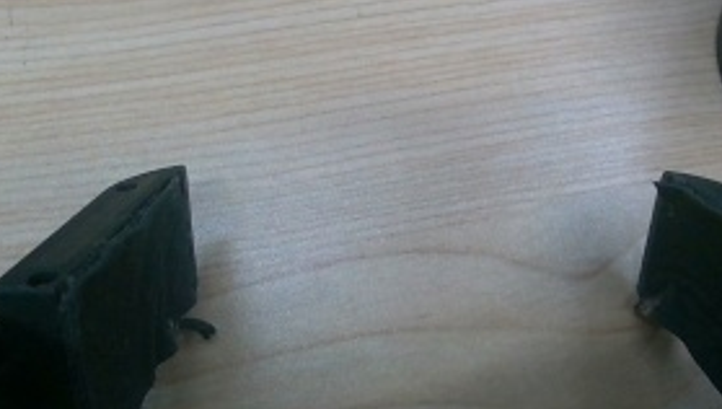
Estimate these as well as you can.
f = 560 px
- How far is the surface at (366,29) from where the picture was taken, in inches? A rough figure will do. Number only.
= 5
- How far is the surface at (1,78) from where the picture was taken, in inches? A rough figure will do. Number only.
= 5
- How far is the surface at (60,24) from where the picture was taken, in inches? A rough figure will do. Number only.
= 5
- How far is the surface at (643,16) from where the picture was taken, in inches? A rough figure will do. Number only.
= 5
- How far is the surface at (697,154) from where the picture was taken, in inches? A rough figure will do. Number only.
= 4
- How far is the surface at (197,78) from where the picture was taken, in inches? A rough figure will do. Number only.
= 5
